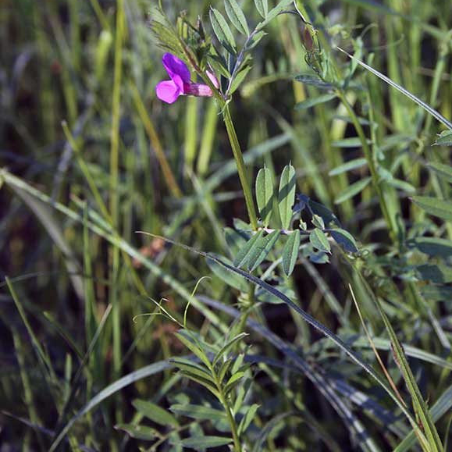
the magenta pea flower broader than 0.03 m
Format: JSON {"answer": false}
Please identify which of the vetch leaf located at (436, 246) and the magenta pea flower is nearest the camera. Format: JSON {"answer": "magenta pea flower"}
The magenta pea flower length? Measure in m. Round it. Format: JSON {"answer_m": 0.02}
